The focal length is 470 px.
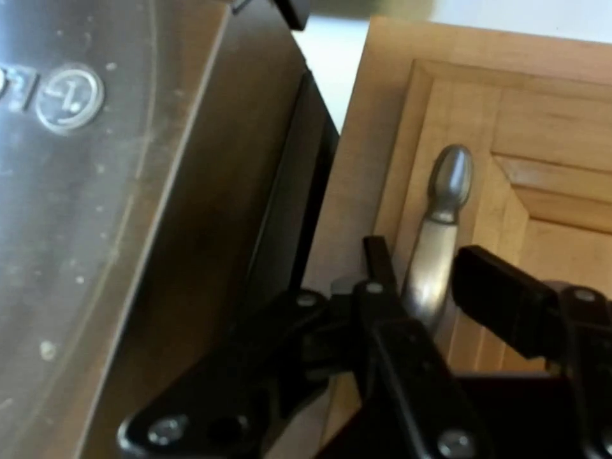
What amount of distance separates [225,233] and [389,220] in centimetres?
7.2

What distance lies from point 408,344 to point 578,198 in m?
0.118

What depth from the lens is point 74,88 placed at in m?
0.122

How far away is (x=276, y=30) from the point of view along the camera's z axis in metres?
0.142

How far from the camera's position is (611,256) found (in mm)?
178

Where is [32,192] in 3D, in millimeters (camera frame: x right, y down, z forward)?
(-65, -9, 118)

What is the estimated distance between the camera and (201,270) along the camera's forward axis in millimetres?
130

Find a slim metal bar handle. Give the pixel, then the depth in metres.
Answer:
[449,178], 0.165 metres

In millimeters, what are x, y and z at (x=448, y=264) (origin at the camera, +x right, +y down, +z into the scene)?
(46, 11, 147)

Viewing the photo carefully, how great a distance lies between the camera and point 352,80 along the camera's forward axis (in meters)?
0.555

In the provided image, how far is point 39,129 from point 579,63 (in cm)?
19.9

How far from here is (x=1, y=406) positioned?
10.8cm

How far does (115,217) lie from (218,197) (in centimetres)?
2.8

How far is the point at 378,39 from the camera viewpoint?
217 millimetres

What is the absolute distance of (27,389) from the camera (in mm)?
108

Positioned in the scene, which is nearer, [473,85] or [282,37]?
[282,37]

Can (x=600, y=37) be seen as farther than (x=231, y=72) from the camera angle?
Yes
